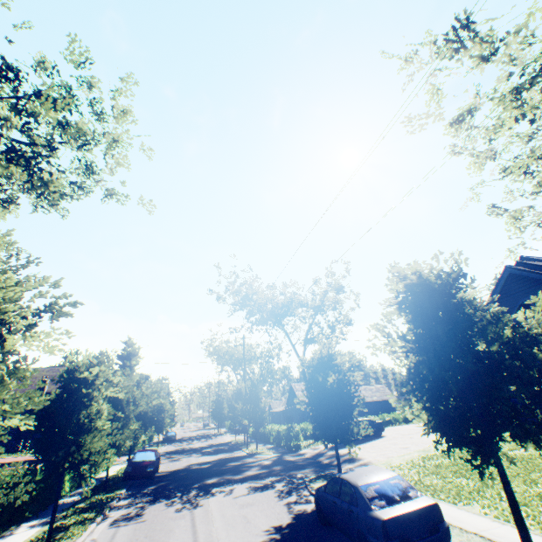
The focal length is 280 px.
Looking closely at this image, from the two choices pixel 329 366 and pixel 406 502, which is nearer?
pixel 406 502

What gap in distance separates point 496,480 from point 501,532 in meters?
5.19

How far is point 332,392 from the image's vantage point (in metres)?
12.6

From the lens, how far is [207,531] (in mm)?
9399

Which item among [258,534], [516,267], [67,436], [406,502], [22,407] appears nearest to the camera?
[22,407]

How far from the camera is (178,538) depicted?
358 inches

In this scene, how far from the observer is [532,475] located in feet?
36.0

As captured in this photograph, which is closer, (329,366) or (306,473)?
(329,366)

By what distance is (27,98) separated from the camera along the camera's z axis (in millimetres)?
10562

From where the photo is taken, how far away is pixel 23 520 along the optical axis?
479 inches

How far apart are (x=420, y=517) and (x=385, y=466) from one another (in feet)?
36.1

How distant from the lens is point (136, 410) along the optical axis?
1760 centimetres

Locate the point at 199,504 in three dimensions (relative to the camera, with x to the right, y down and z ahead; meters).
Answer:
(-3.15, 10.42, 12.35)

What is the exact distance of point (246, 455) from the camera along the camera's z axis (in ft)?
81.1

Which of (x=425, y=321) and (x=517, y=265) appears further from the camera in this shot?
(x=517, y=265)

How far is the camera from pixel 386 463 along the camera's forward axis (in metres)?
16.0

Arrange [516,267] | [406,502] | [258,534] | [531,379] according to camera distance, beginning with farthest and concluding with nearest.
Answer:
[516,267], [258,534], [406,502], [531,379]

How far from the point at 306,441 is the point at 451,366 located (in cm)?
2943

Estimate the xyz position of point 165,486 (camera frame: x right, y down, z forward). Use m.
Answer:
(-6.17, 12.71, 16.38)

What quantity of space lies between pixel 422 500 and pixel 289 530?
15.4 feet

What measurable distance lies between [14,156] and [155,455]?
20.2 metres

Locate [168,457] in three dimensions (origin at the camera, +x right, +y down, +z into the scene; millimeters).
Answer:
(-10416, 19054, 28365)

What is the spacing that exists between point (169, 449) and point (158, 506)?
2699 centimetres
